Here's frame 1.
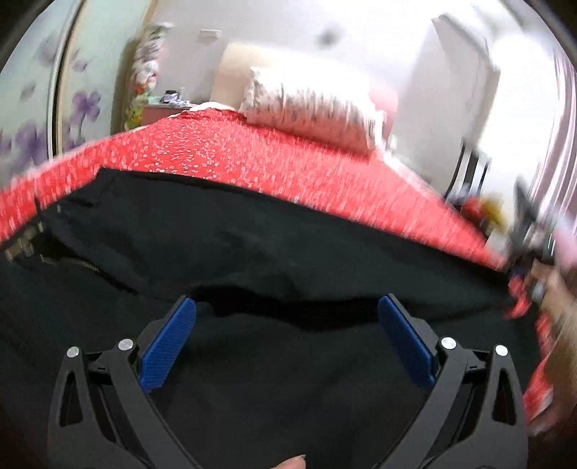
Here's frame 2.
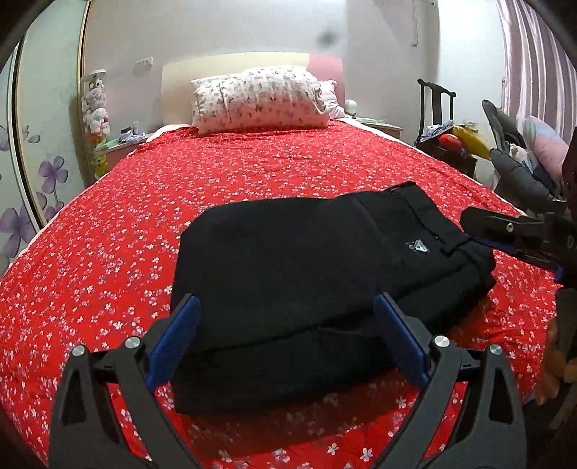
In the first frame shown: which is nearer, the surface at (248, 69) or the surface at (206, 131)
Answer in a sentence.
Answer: Between the surface at (248, 69) and the surface at (206, 131), the one that comes first in depth is the surface at (206, 131).
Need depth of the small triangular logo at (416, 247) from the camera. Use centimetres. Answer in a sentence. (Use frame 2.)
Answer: The z-distance from the camera to the small triangular logo at (416, 247) is 20.4 centimeters.
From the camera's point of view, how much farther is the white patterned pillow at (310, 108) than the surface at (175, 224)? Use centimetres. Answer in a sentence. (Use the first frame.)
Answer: Taking the surface at (175, 224) as the reference, the white patterned pillow at (310, 108) is farther away by 77.9 centimeters.
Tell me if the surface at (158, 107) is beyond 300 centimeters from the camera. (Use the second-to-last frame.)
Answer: No
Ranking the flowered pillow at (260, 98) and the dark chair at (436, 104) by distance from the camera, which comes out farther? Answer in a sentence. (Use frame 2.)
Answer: In terms of distance to the camera, between the flowered pillow at (260, 98) and the dark chair at (436, 104) the larger belongs to the dark chair.
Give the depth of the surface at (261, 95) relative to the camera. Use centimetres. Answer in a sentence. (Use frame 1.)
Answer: The surface at (261, 95) has a depth from the camera of 98.9 centimeters.
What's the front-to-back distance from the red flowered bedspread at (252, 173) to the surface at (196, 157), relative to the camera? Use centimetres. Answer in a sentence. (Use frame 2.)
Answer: Seen from the camera, the surface at (196, 157) lies further off than the red flowered bedspread at (252, 173) by about 15.2 centimeters.
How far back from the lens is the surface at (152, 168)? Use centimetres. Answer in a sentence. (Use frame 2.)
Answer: The camera depth at the surface at (152, 168) is 60.2 centimeters.
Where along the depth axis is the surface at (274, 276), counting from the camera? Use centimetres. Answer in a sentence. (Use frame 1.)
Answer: The distance between the lens and the surface at (274, 276) is 17.5 centimeters.
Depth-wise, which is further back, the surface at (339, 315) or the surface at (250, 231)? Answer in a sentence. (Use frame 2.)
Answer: Ranking the surface at (339, 315) and the surface at (250, 231) by depth, the farther comes out as the surface at (250, 231).
